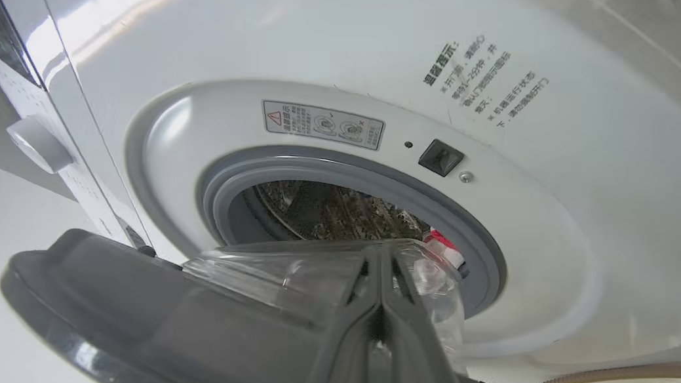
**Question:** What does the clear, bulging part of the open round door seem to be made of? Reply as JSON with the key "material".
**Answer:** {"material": "clear glass or plastic"}

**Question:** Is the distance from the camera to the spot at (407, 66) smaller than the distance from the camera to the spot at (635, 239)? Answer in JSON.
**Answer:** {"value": true}

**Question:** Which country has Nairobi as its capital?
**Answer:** Kenya

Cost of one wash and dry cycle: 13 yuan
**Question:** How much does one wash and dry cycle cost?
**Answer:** One wash and dry cycle costs 13 yuan.

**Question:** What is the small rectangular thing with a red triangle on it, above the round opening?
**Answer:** A warning label

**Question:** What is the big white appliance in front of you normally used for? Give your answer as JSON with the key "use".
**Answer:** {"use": "washing clothes"}

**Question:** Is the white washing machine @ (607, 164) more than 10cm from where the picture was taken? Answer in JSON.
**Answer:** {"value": true}

